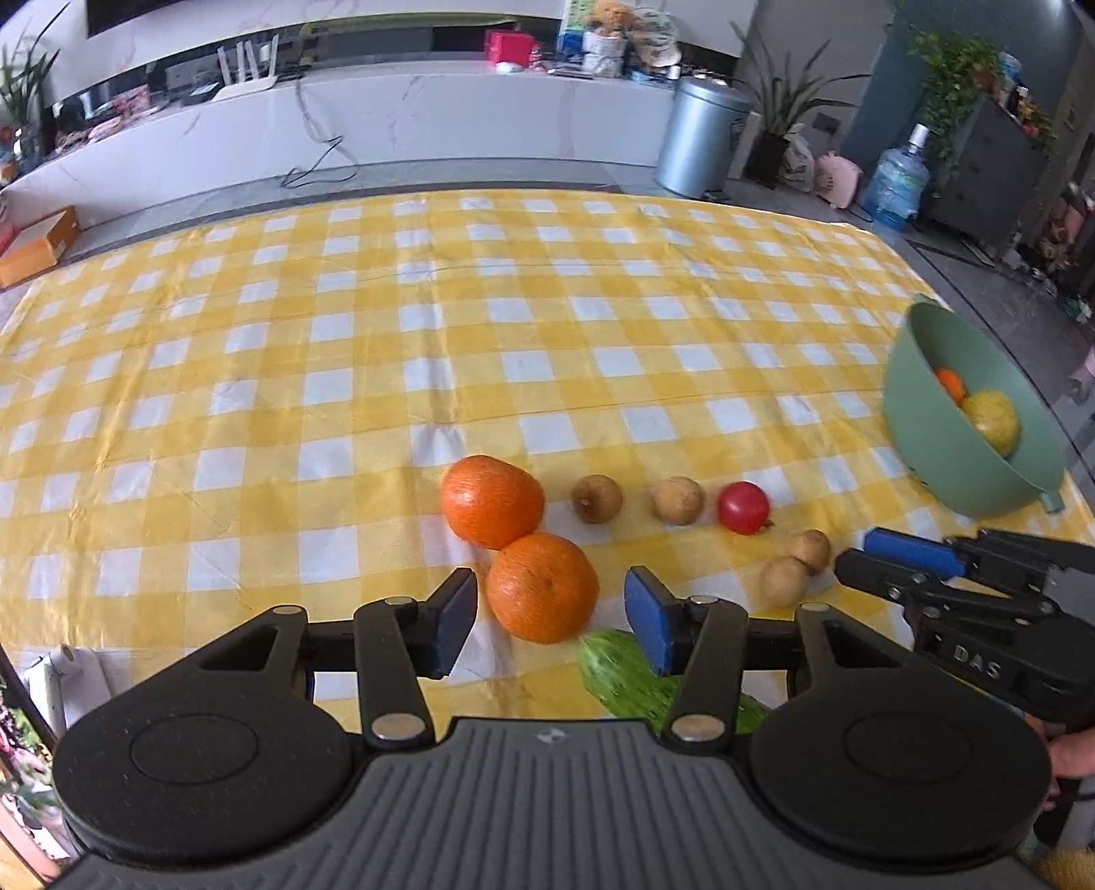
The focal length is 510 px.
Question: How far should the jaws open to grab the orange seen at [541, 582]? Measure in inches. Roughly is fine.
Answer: 2 inches

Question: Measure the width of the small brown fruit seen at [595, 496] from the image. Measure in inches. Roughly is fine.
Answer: 1 inch

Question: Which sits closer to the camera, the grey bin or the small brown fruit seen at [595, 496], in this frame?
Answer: the small brown fruit

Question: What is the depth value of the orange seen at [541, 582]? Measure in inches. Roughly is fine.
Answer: 8 inches

